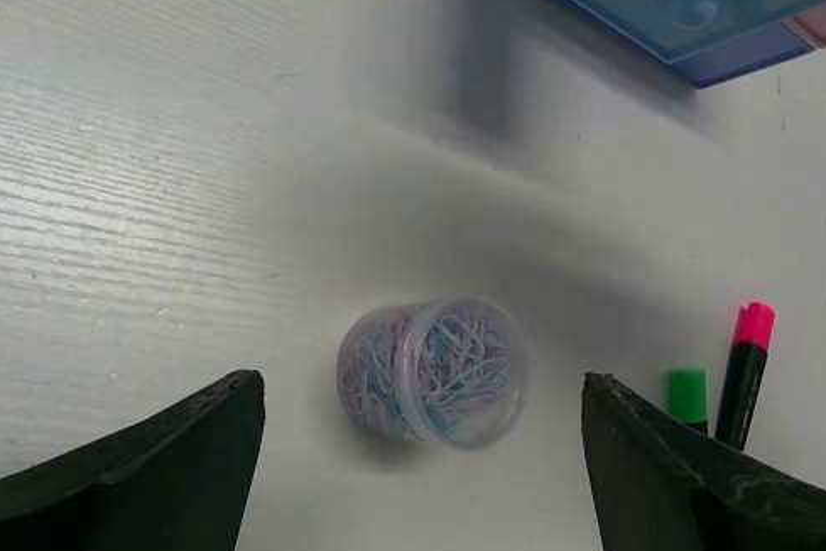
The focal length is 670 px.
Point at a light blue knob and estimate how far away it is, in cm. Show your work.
Position in the image: (695, 0)
Edge pixels: (666, 1), (720, 1)
Size in pixels = 720 - 666 = 54 px
Actual size: about 1.9 cm
Distance = focal length * actual size / size in pixels = 670 * 1.9 / 54 = 23.6 cm
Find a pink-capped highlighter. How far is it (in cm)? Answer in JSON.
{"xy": [754, 327], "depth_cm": 46.2}
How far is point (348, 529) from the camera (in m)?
0.272
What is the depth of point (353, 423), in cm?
27.7
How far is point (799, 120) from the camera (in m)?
0.559
